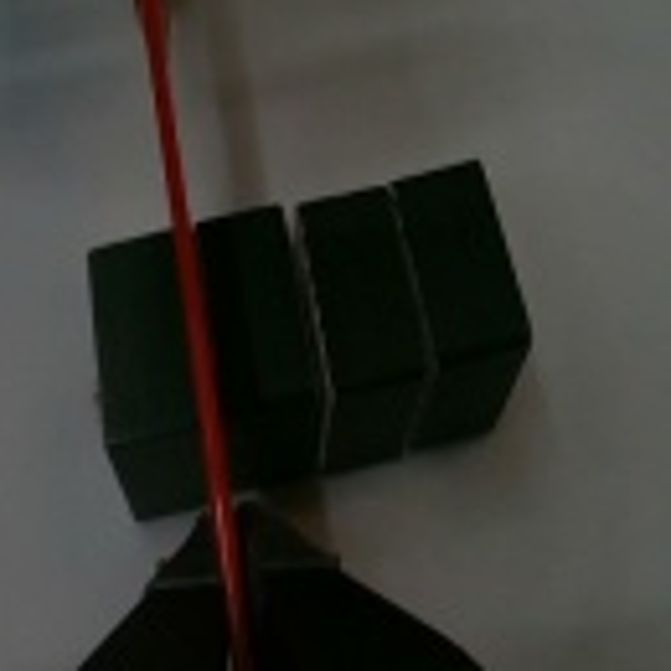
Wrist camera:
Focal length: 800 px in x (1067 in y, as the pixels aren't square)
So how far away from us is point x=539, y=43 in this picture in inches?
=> 9.2
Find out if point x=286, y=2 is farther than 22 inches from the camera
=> Nope.
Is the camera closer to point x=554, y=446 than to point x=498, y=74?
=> Yep.
